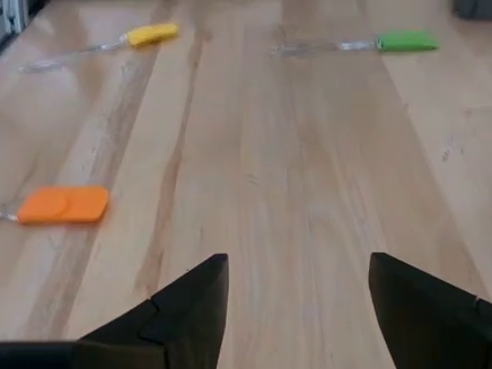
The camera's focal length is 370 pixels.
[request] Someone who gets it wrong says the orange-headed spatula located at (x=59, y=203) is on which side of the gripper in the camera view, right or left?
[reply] Right.
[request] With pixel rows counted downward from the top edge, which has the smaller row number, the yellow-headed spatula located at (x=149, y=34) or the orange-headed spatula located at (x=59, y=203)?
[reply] The yellow-headed spatula.
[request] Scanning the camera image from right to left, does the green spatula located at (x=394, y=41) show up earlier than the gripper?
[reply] Yes.
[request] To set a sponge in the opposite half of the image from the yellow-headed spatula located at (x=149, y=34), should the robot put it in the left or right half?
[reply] Right.
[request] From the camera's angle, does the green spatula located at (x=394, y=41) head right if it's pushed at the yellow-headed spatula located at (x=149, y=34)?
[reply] No.
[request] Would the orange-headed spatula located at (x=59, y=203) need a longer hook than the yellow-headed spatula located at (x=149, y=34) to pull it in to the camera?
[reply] No.
